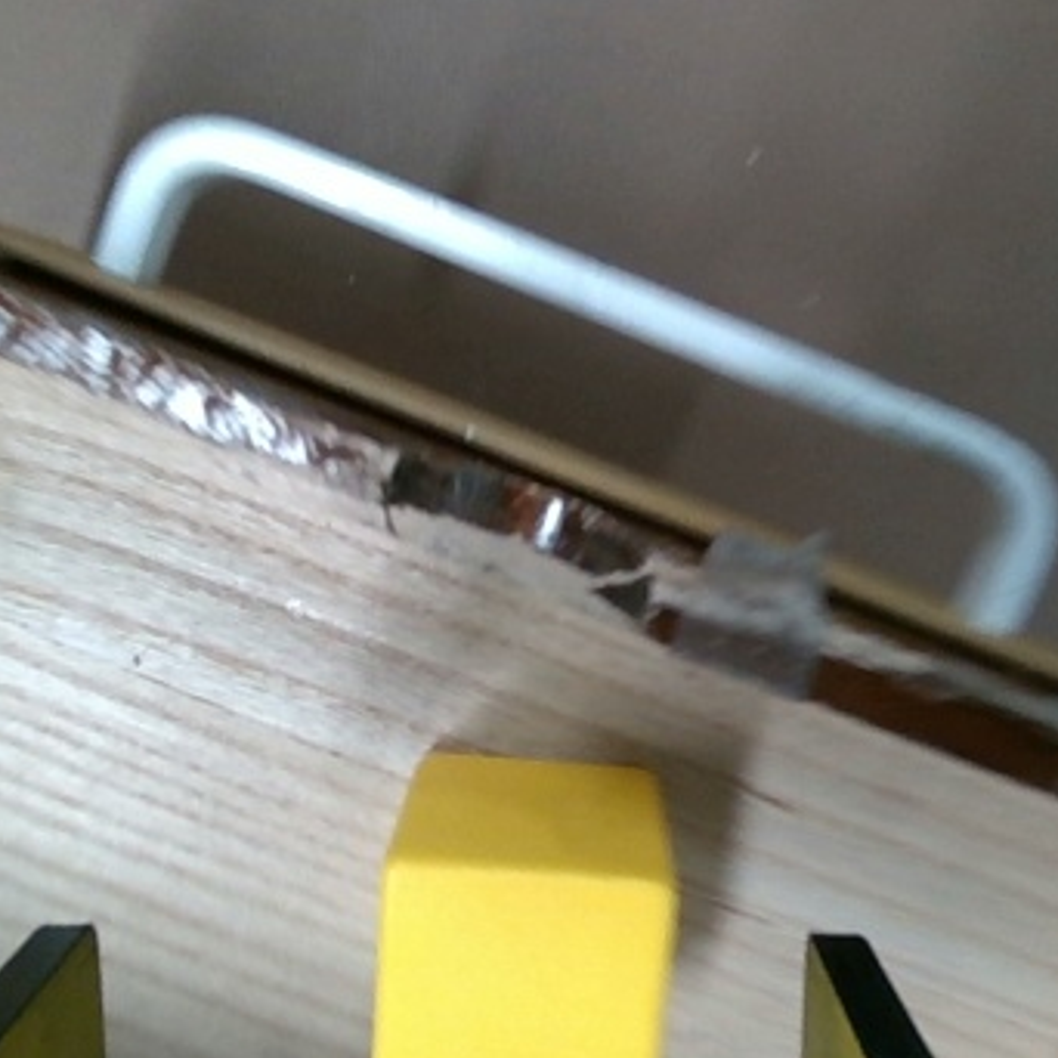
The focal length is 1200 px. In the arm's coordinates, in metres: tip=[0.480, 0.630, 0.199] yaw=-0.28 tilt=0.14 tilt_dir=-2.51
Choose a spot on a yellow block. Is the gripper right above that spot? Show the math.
Yellow block: at (530, 895)
Going straight down, the gripper lands at: (492, 846)
Gap right in the image ≈ 0.007 m
Gap up in the image ≈ -0.006 m
Image right, in the arm's axes = (cos(yaw), sin(yaw)) = (cos(-0.28), sin(-0.28)) = (0.961, -0.276)
Image up, in the arm's axes = (-sin(yaw), cos(yaw)) = (0.276, 0.961)
Move = gap right × image right + gap up × image up = 0.007 × (0.961, -0.276) + (-0.006) × (0.276, 0.961) = (0.005, -0.008) m
Target = tip + move = (0.480, 0.630) + (0.005, -0.008) = (0.485, 0.622) m
Distance to move = √(0.005² + (-0.008)²) = 0.009 m
Lined up (within 0.02 m)? 0.009 < 0.02, so yes
